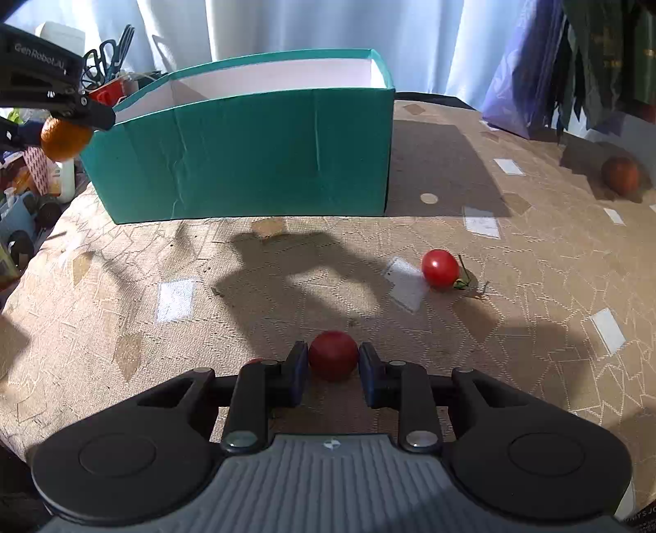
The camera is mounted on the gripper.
Report the depth value at the spot at (427, 132).

Roughly 36.8 centimeters.

I'm wondering how far the spot at (549, 392) is from the tomato at (333, 360).

Roughly 14.6 centimeters.

am i right that the tomato at (333, 360) is further from camera than the spot at (113, 167)

No.

i need the depth for the spot at (176, 413)

Roughly 6.2 centimeters.

What's the distance to the spot at (549, 392) from the camera position?

Roughly 15.1 centimeters.

When you look at this photo, can you tell me which of the two, the spot at (126, 90) or the spot at (212, 362), is positioned farther away from the camera that took it?

The spot at (126, 90).

